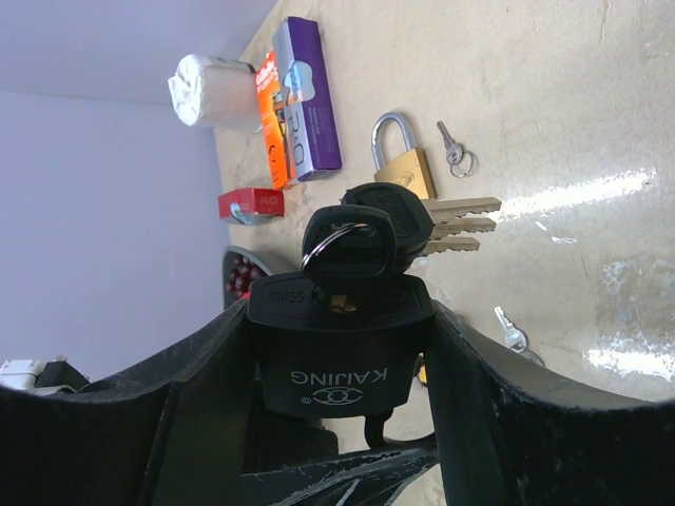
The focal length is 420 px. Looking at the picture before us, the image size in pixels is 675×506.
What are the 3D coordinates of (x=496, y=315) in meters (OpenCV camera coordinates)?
(0.124, 0.047, 0.342)

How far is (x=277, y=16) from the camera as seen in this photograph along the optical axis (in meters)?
0.58

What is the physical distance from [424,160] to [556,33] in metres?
0.14

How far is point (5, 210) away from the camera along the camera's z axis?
68.6 cm

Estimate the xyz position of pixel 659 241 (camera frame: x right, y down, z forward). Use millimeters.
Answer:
(184, -10, 240)

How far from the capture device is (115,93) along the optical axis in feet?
2.49

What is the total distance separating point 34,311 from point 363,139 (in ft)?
2.09

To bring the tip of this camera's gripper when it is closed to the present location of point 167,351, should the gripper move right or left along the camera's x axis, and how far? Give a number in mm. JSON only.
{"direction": "left", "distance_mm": 40}

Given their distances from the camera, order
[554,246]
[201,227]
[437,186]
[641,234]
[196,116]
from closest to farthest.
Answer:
[641,234]
[554,246]
[437,186]
[196,116]
[201,227]

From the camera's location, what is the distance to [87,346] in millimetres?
731

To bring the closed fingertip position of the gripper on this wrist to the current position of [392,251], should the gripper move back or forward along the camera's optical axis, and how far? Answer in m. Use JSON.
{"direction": "back", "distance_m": 0.031}

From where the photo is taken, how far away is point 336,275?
0.393ft

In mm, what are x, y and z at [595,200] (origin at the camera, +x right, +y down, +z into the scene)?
(162, -38, 266)

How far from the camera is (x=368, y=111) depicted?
1.453 feet

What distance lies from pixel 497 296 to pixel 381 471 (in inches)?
8.20

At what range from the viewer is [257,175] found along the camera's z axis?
70.7cm

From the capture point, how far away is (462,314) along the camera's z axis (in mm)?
372

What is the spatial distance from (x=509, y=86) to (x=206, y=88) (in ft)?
1.41

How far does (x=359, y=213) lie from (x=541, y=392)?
0.06 m

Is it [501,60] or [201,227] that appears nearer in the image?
[501,60]

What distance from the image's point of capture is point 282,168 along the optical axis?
57.6 centimetres

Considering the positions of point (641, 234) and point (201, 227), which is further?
point (201, 227)

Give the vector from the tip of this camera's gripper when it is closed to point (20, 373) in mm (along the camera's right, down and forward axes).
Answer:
(-132, 29, 19)

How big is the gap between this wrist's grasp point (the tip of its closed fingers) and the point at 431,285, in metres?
0.26

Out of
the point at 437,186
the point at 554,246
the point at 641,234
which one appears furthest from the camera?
the point at 437,186

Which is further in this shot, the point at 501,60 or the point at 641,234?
the point at 501,60

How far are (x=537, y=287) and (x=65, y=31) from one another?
2.238ft
